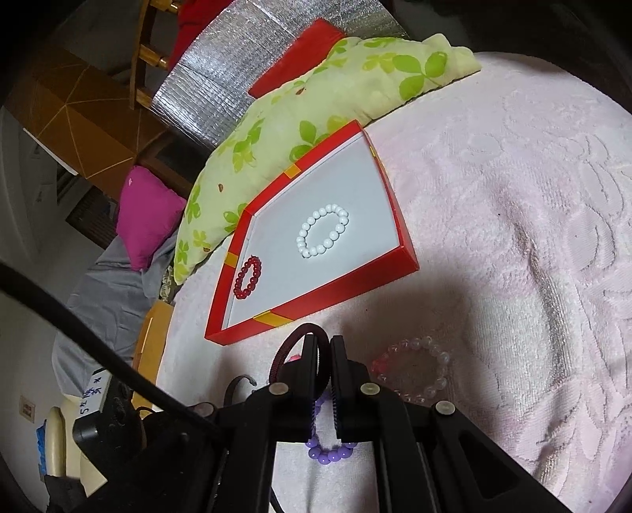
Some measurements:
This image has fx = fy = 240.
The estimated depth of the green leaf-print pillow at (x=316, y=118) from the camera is 33.4 centimeters.
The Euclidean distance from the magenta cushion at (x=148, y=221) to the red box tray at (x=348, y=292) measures 93.0 centimeters.
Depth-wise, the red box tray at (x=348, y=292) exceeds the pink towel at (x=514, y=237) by 6.3 centimeters.
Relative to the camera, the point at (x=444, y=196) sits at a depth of 18.0 centimeters.
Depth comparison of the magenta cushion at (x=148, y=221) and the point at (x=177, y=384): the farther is the magenta cushion at (x=148, y=221).
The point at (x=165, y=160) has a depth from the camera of 83.2 centimeters.
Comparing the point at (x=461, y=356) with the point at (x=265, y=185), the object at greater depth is the point at (x=265, y=185).
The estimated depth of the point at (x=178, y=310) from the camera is 57.5 centimeters.
